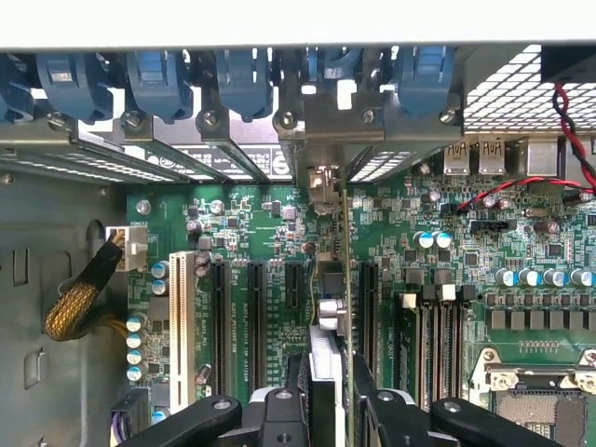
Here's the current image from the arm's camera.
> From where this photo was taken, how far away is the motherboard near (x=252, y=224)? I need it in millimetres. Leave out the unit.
206
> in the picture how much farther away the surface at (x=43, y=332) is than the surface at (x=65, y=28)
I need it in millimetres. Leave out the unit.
100
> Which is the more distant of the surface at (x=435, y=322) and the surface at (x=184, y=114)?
surface at (x=435, y=322)
